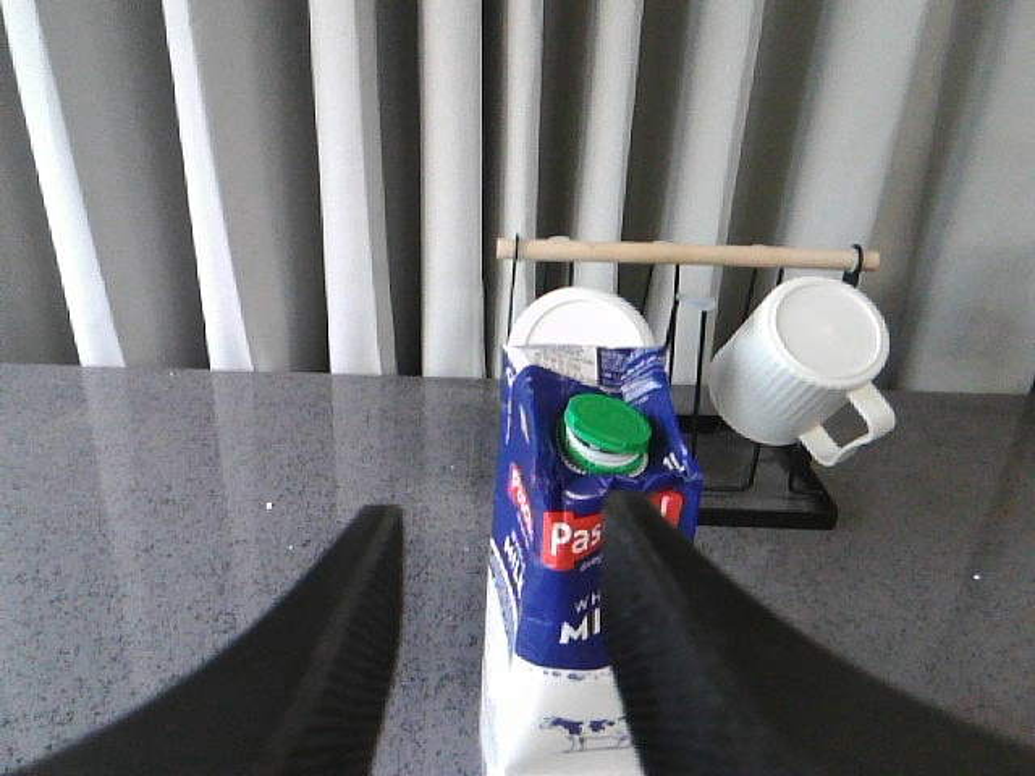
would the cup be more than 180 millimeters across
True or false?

false

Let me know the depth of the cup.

454 millimeters

